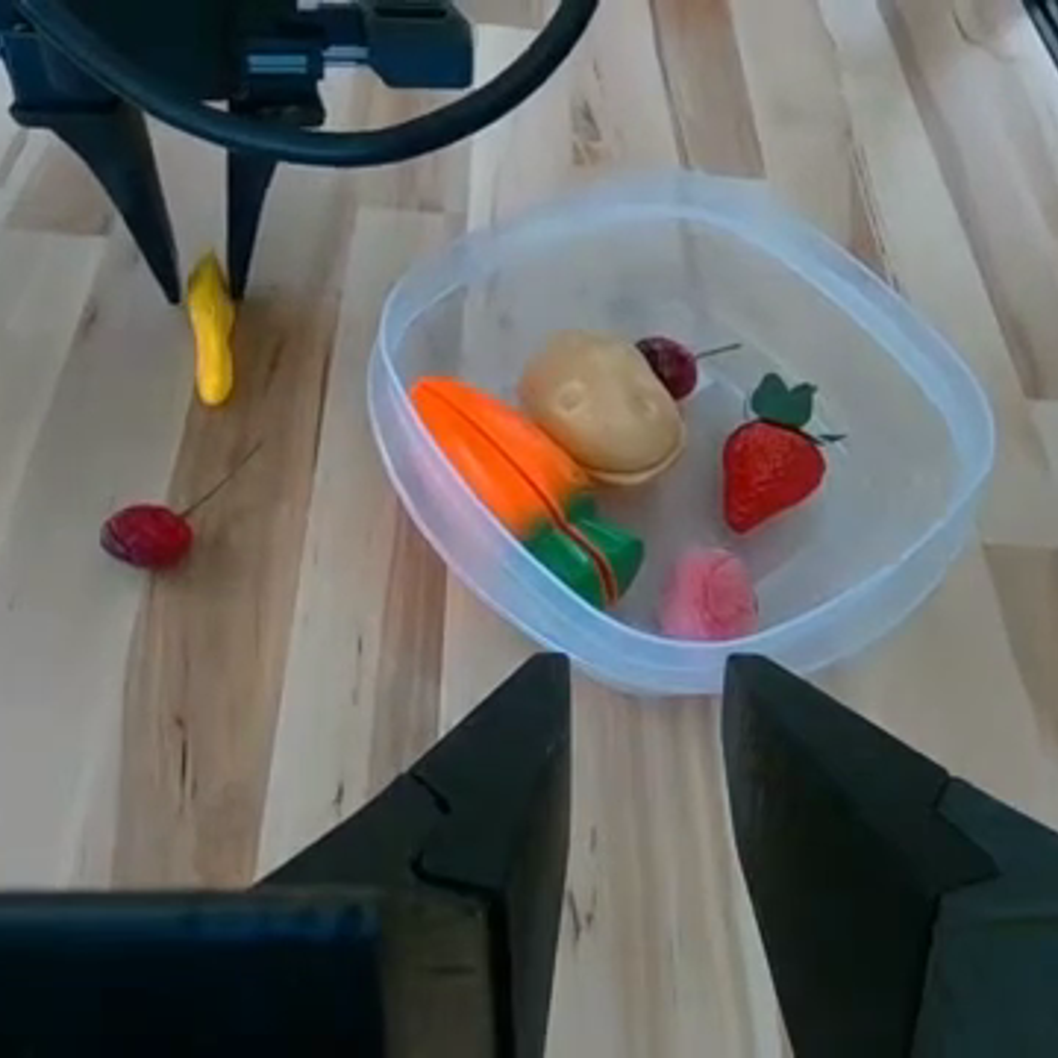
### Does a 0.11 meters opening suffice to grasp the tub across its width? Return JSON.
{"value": false}

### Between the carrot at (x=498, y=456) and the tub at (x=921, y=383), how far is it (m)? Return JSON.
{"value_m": 0.17}

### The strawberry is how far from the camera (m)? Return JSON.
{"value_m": 0.29}

